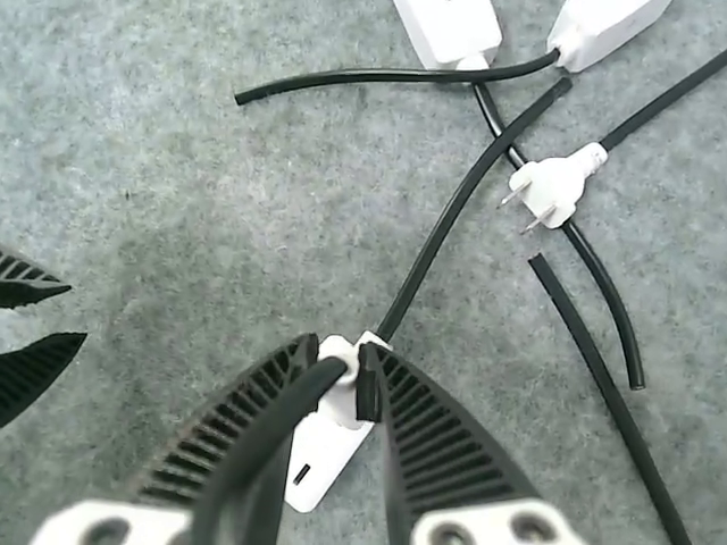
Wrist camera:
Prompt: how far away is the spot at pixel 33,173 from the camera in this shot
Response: The camera is 228 millimetres from the spot at pixel 33,173.

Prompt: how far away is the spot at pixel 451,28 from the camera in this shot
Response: The camera is 206 millimetres from the spot at pixel 451,28.

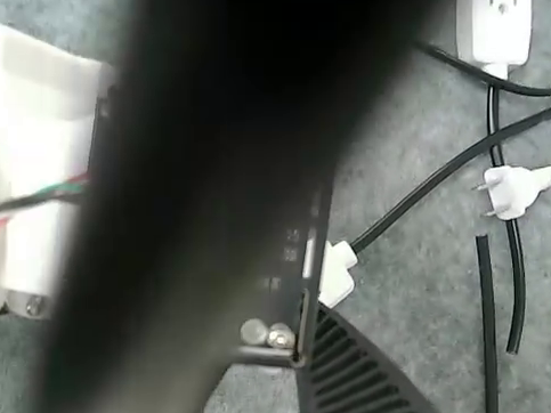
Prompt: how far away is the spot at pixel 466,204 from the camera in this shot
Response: The camera is 268 millimetres from the spot at pixel 466,204.

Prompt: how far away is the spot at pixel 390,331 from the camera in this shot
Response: The camera is 248 millimetres from the spot at pixel 390,331.

